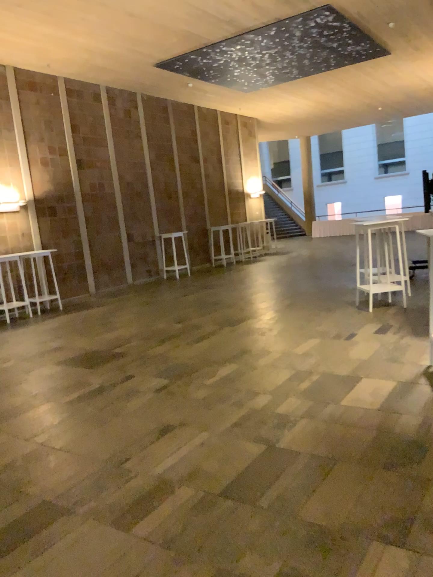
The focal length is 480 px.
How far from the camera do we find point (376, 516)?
2277 millimetres

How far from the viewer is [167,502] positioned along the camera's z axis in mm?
2555

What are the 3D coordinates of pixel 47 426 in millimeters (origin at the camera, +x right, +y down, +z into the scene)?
(-1291, 1105, 3709)

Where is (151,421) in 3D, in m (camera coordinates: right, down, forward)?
(-0.48, 1.03, 3.58)

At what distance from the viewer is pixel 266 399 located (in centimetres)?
379

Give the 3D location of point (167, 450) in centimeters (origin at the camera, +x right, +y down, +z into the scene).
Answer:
(-31, 109, 311)

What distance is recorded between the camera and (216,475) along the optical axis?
2.77 metres

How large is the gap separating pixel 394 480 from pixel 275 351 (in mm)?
2423

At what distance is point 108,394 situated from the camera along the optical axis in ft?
13.9

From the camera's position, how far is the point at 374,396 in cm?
362

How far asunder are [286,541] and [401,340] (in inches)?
125

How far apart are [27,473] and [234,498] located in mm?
1362

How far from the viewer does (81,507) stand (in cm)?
259

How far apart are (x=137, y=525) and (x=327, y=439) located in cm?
130

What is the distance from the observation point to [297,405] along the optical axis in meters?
3.61

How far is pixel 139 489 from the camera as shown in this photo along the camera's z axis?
8.87 ft
